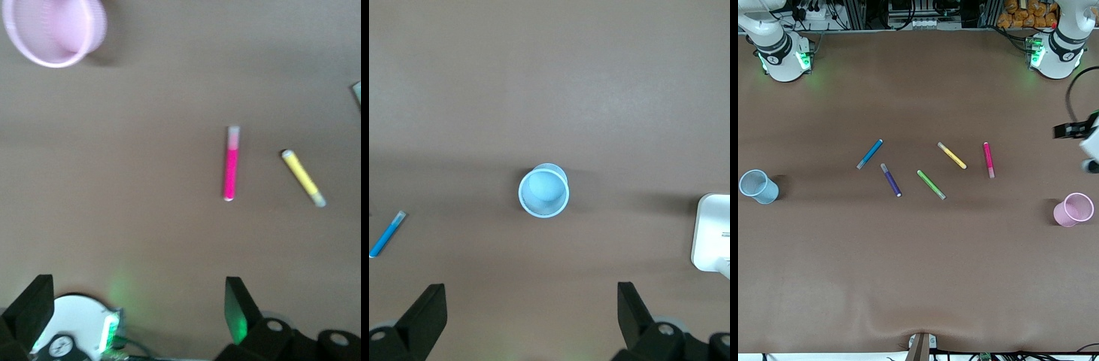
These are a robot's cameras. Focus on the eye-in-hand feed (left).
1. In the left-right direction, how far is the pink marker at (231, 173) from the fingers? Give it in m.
0.131 m right.
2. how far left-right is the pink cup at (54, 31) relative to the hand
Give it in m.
0.128 m left.
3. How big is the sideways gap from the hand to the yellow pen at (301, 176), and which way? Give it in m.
0.249 m right.
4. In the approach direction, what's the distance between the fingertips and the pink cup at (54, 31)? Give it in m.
0.243 m.
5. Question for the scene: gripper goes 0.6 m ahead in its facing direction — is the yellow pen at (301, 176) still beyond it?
No.
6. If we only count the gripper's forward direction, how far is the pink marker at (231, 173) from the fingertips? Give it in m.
0.324 m.
